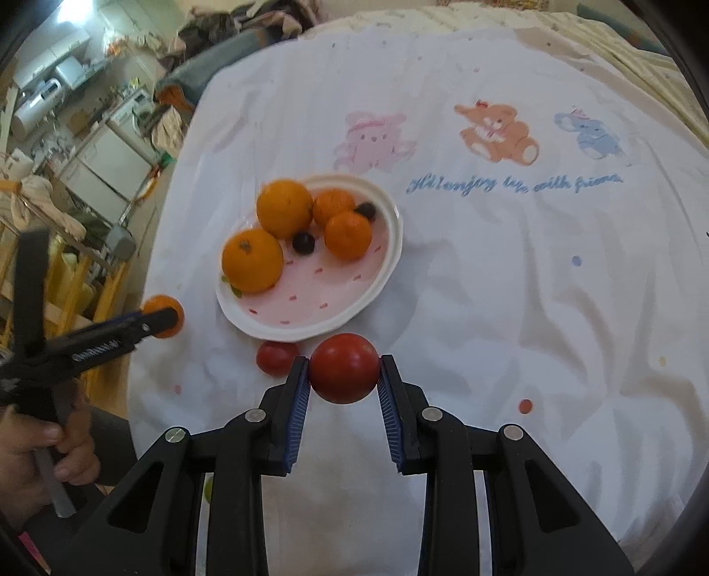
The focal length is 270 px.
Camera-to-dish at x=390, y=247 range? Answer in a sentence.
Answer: The camera sees the dish at x=390, y=247 at a depth of 231 mm.
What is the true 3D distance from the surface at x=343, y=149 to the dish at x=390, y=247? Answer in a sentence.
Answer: Measured point to point, the surface at x=343, y=149 and the dish at x=390, y=247 are 185 mm apart.
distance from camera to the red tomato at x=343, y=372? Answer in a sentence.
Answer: The camera depth at the red tomato at x=343, y=372 is 106 mm.
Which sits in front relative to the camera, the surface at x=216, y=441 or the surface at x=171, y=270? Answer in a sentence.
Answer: Between the surface at x=216, y=441 and the surface at x=171, y=270, the one that comes first in depth is the surface at x=216, y=441.
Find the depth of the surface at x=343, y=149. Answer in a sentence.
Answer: The camera is separated from the surface at x=343, y=149 by 327 mm.
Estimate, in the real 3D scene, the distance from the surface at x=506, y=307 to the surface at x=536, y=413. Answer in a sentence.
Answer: The segment joining the surface at x=506, y=307 and the surface at x=536, y=413 has a length of 85 mm.
